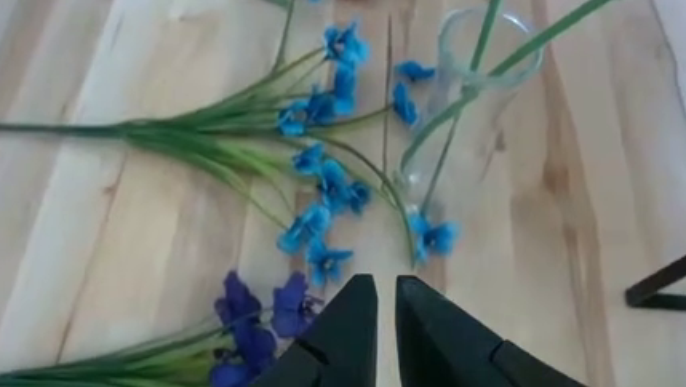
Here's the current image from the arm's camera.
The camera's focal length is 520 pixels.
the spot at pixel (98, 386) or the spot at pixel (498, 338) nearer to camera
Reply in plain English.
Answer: The spot at pixel (498, 338) is nearer.
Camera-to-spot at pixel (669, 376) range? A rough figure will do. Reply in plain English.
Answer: Roughly 302 mm.
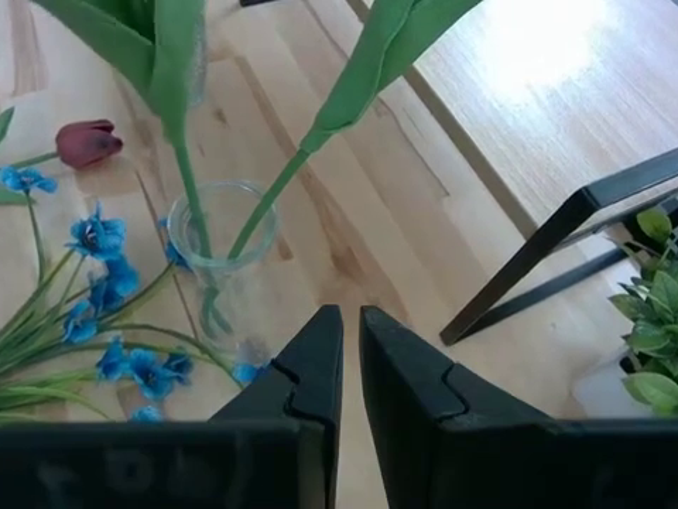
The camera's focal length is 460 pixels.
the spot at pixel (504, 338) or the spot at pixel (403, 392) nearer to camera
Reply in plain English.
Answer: The spot at pixel (403, 392) is nearer.
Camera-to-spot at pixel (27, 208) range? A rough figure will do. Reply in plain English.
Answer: Roughly 336 mm.
